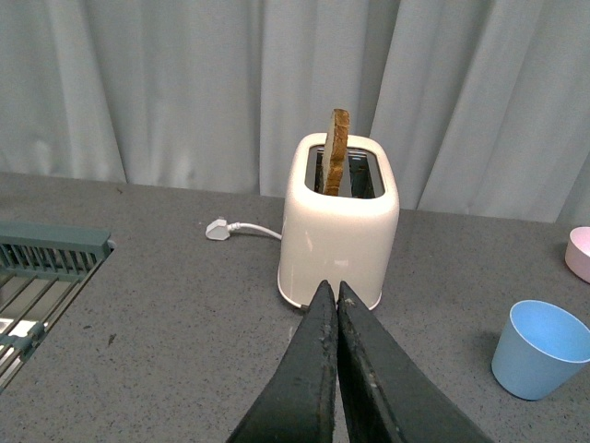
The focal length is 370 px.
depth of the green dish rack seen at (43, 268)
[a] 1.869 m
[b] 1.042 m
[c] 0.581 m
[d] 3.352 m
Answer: c
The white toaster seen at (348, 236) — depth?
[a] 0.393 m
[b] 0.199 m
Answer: a
